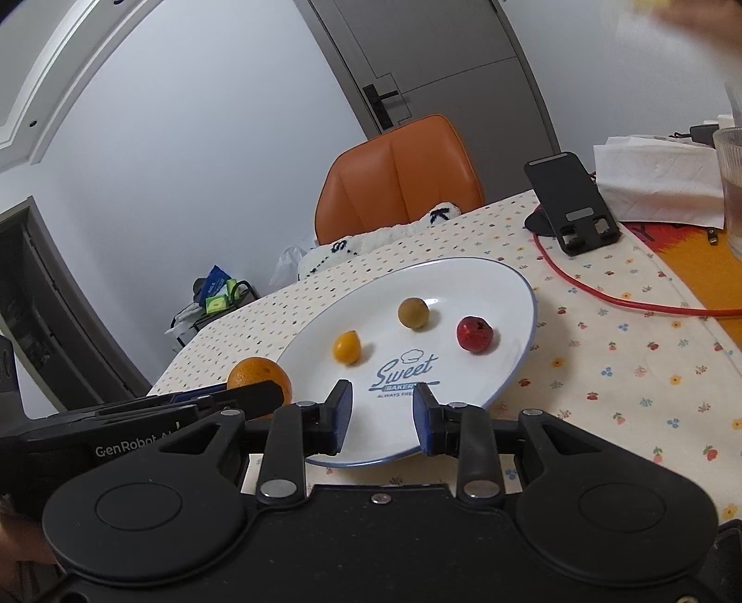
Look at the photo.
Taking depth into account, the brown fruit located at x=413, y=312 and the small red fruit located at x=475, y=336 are 6.9 centimetres apart.
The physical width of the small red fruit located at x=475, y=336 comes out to 2.6 centimetres.
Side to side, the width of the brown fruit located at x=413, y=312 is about 2.5 centimetres.
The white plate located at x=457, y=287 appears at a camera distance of 28.4 centimetres.
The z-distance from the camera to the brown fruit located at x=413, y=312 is 28.0 centimetres.
